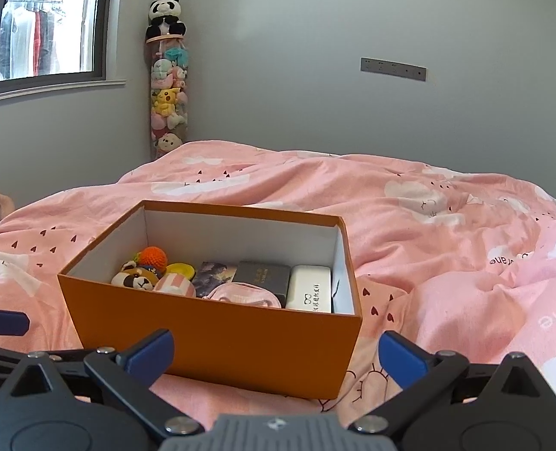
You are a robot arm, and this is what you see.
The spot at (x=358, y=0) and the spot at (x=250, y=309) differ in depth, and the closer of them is the spot at (x=250, y=309).
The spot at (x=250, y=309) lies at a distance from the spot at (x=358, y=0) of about 216.4 cm.
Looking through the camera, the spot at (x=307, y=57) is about 189.9 cm away.
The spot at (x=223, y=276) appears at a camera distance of 44.6 cm.
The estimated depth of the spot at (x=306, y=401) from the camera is 29.3 cm.
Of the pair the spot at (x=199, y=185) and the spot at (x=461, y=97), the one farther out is the spot at (x=461, y=97).
